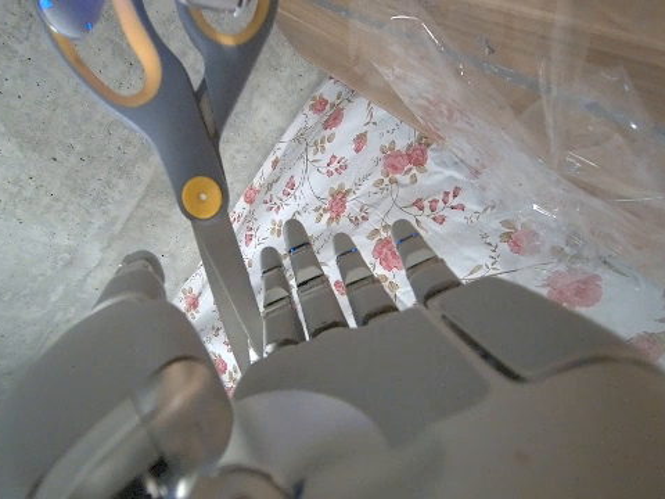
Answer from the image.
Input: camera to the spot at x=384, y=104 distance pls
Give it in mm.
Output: Approx. 703 mm.
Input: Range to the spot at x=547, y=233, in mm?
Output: Approx. 562 mm.
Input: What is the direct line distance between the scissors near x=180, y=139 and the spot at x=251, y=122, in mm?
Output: Approx. 897 mm.
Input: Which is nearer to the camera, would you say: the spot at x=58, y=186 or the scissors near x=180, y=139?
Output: The scissors near x=180, y=139.
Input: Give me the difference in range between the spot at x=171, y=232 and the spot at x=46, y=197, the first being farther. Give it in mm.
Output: Approx. 301 mm.
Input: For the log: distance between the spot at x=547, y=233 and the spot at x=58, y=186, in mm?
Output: Approx. 1057 mm.
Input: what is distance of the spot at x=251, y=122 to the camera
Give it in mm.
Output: Approx. 937 mm.
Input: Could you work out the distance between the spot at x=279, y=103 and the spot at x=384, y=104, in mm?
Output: Approx. 393 mm.
